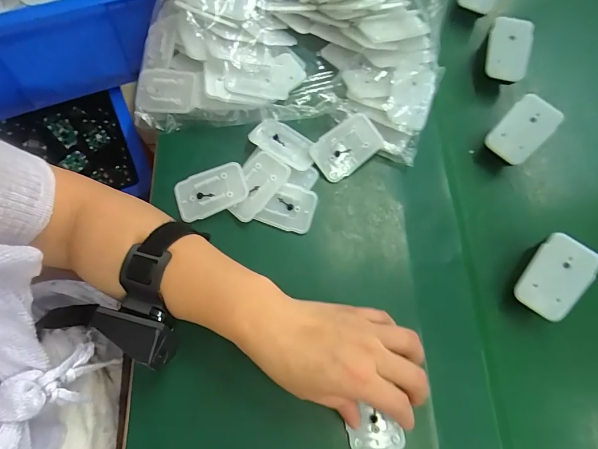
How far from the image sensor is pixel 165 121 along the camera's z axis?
0.34m

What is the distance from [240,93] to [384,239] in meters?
0.20

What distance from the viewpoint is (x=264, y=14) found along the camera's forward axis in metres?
0.35

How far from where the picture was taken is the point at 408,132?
0.35 meters

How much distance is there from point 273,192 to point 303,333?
0.465 ft

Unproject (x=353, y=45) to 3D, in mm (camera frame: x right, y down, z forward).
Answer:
(56, -189, 374)

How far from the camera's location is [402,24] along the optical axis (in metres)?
0.37

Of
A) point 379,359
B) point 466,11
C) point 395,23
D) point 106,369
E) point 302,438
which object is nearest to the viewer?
point 379,359

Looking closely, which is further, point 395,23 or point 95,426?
point 395,23

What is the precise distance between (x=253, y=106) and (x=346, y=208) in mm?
140

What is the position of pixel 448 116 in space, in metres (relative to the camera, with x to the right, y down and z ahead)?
(0.169, -0.123, 0.415)

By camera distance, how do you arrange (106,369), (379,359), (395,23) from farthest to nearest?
(395,23), (106,369), (379,359)

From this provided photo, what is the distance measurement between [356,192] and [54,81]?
0.42m

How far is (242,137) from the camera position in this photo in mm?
354

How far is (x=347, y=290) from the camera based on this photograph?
13.29 inches

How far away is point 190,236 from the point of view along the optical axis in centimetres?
27.2

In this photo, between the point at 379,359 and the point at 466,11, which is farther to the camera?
the point at 466,11

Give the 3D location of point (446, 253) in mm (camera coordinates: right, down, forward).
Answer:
(135, 27, 337)

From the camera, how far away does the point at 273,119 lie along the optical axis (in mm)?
352

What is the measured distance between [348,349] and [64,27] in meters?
0.46

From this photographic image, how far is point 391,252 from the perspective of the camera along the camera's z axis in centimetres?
33.2

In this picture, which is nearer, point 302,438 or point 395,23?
point 302,438

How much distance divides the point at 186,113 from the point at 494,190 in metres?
0.32
